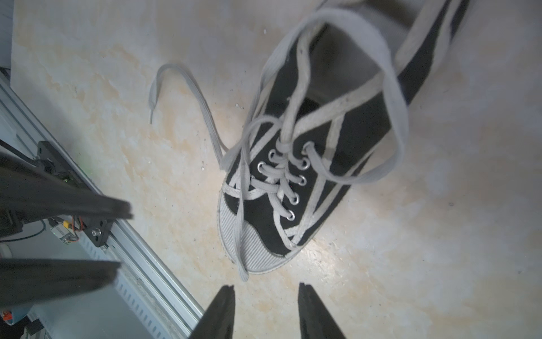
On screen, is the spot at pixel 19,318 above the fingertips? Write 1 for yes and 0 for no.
0.

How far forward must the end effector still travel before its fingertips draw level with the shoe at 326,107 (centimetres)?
Estimated 3.5 cm.

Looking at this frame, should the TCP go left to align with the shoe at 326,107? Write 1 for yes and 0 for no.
0

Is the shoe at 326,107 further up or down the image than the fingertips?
The shoe at 326,107 is further up in the image.

